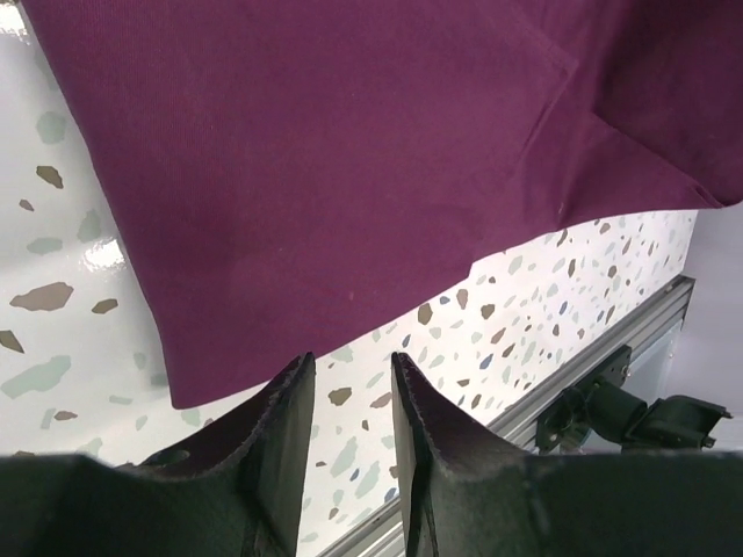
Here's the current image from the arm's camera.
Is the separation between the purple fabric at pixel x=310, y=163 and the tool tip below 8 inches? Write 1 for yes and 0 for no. 1
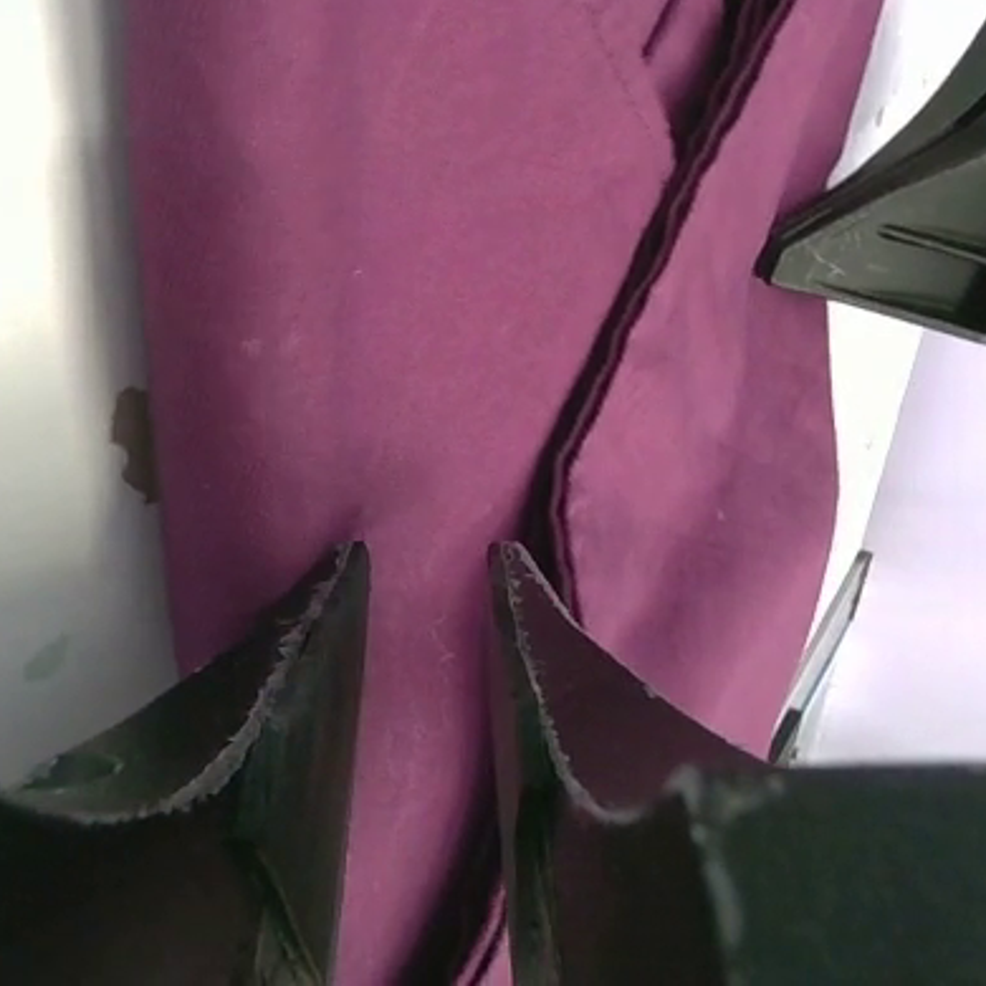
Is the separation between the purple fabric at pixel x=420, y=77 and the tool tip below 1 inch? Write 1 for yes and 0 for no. 0
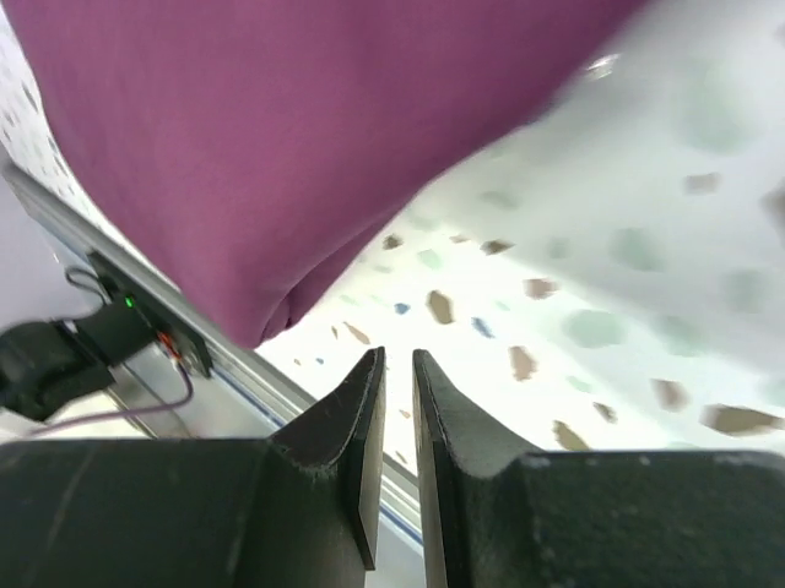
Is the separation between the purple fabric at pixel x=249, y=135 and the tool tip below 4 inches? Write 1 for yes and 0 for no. 1
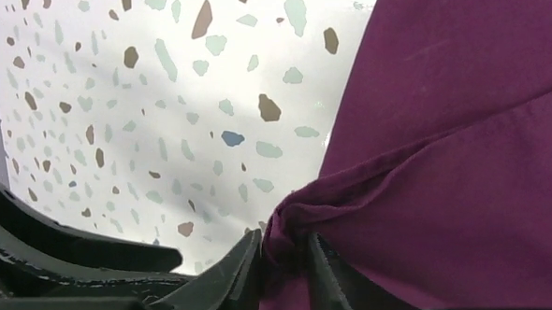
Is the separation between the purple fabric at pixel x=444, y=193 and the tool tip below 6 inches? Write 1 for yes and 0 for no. 1
